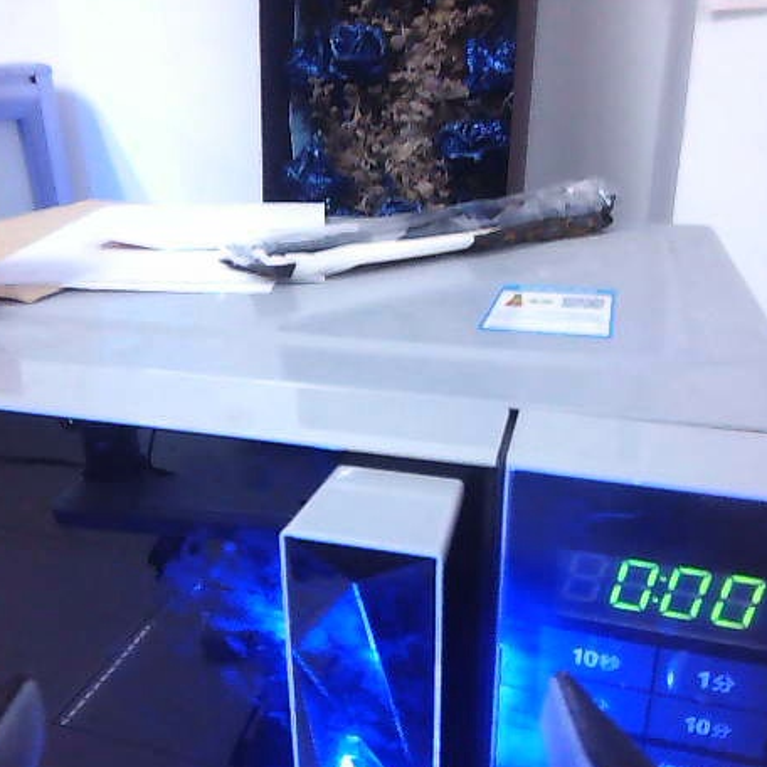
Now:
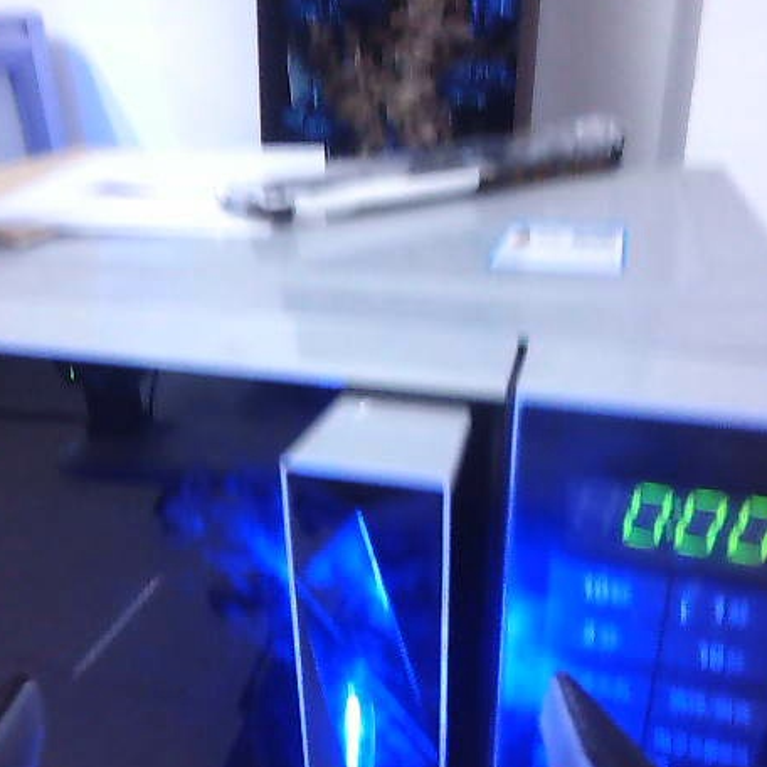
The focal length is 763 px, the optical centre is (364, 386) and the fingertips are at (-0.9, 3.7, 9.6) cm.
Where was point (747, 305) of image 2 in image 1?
[730, 374]
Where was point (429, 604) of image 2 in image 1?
[422, 671]
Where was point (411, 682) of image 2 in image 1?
[403, 747]
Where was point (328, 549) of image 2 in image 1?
[324, 616]
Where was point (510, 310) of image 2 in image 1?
[501, 377]
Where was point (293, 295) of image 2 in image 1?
[292, 358]
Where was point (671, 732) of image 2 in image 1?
out of view
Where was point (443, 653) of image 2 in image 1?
[435, 721]
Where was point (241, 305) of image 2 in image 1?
[241, 365]
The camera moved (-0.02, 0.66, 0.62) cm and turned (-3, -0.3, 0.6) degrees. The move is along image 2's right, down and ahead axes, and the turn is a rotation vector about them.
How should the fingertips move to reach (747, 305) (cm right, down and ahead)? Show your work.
In image 1: (730, 374)
Lens distortion: small
Corrected for the turn = (730, 374) rotated by (3, 0.3, -0.6) degrees = (735, 330)
Parallax in y = 330 − 305 = 25 px
Pixels from centre = 330 − 386 = -56 px
Depth = (focal length × move down − pixels from centre × move ahead) ÷ parallax = (763 × 0.66 − (-56) × 0.62) ÷ 25 = (503.58 − (-34.72)) ÷ 25 = 538.3 ÷ 25 = 21.5 cm
Right of the camera = (x − centre x) × depth ÷ focal length = (747 − 364) × 21.5 ÷ 763 = 10.8 cm
Down from the camera = (y − centre y) × depth ÷ focal length = (305 − 386) × 21.5 ÷ 763 = -2.3 cm
From the fingertips = (right, down, depth) − fingertips = (10.8, -2.3, 21.5) − (-0.9, 3.7, 9.6) = (11.7, -6.0, 11.9) cm
Between the fingers? no
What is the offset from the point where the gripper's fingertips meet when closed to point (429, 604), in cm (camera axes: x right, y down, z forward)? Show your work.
In image 1: (422, 671)
Lens distortion: small
Corrected for the turn = (422, 671) rotated by (3, 0.3, -0.6) degrees = (428, 626)
Parallax in y = 626 − 604 = 22 px
Pixels from centre = 626 − 386 = 240 px
Depth = (focal length × move down − pixels from centre × move ahead) ÷ parallax = (763 × 0.66 − 240 × 0.62) ÷ 22 = (503.58 − 148.8) ÷ 22 = 354.78 ÷ 22 = 16.1 cm
Right of the camera = (x − centre x) × depth ÷ focal length = (429 − 364) × 16.1 ÷ 763 = 1.4 cm
Down from the camera = (y − centre y) × depth ÷ focal length = (604 − 386) × 16.1 ÷ 763 = 4.6 cm
From the fingertips = (right, down, depth) − fingertips = (1.4, 4.6, 16.1) − (-0.9, 3.7, 9.6) = (2.3, 0.9, 6.5) cm
Between the fingers? no
